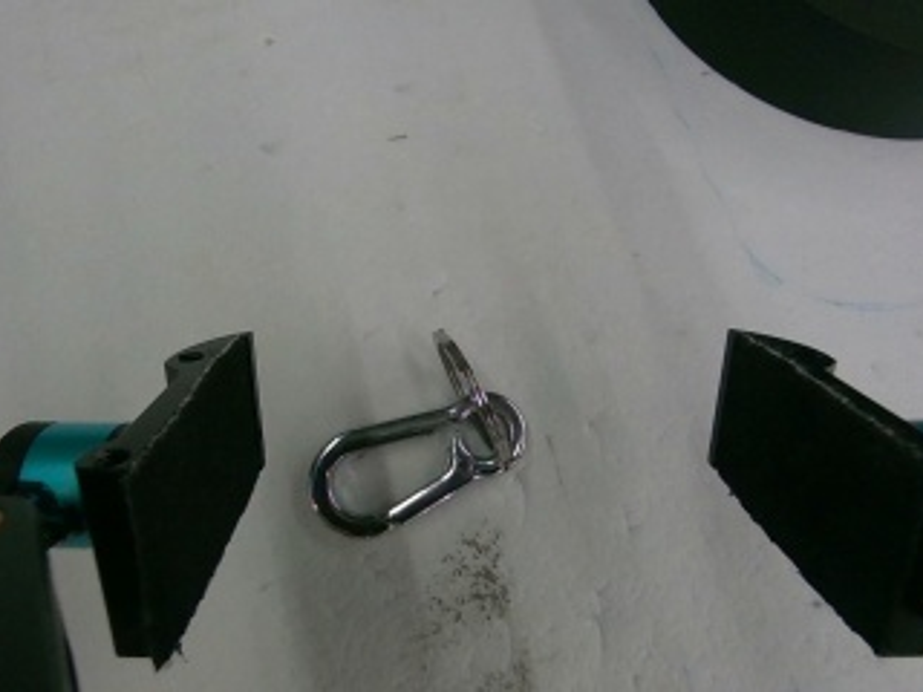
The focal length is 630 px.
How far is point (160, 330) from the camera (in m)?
0.144
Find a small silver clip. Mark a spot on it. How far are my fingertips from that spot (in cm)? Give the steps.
Where the fingertips would meet: at (470, 381), depth ≈ 11.2 cm
Small silver clip: at (483, 410), depth ≈ 14.0 cm
Ahead = object depth - fingertip depth = 14.0 - 11.2 = 2.8 cm
Right of the fingertips ≈ 0.5 cm
Down from the fingertips ≈ 0.8 cm
Distance = √(ahead² + right² + down²) = √(2.8² + 0.5² + 0.8²) = 3.0 cm
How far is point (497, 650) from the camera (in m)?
0.131
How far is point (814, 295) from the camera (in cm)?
15.6
